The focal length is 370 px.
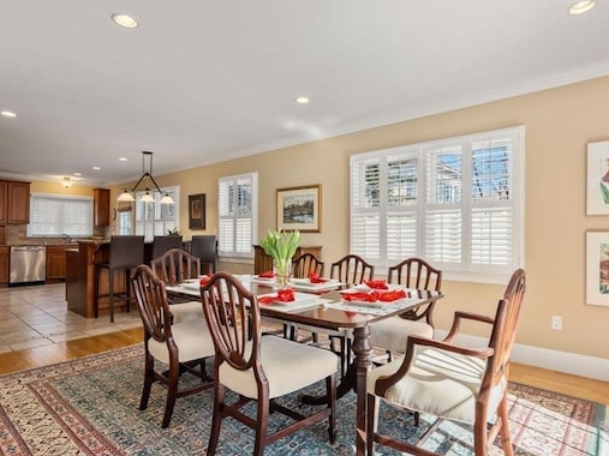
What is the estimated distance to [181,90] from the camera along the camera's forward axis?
3.63m

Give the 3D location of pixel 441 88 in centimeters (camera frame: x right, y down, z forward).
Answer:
(127, -129, 339)

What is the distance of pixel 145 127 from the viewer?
491 cm

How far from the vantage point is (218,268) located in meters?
6.83

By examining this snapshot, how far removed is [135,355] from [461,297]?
3.23m

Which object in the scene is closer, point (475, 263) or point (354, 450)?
point (354, 450)

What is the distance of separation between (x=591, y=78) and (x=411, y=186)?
179 cm

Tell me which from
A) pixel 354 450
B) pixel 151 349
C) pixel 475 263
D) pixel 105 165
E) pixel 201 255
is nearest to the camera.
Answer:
pixel 354 450

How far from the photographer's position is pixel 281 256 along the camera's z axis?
2670mm

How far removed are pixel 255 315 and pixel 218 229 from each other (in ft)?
17.2

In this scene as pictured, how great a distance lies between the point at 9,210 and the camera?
8.63 meters

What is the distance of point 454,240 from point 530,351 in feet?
3.91

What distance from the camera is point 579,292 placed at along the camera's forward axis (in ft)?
9.69

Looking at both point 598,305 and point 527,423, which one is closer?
point 527,423

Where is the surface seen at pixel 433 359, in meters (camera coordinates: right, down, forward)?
(0.67, 0.68, 1.88)

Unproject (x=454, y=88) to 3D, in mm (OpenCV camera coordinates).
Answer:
(1391, -1293, 3380)

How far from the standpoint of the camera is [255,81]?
11.0ft

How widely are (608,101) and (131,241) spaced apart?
5578 mm

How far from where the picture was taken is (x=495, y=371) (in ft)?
4.87

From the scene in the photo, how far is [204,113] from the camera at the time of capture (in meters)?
4.32

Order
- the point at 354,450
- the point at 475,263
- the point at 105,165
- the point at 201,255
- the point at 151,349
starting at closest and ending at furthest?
1. the point at 354,450
2. the point at 151,349
3. the point at 475,263
4. the point at 201,255
5. the point at 105,165

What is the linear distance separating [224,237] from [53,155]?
3.24 metres

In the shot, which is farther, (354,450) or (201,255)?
(201,255)
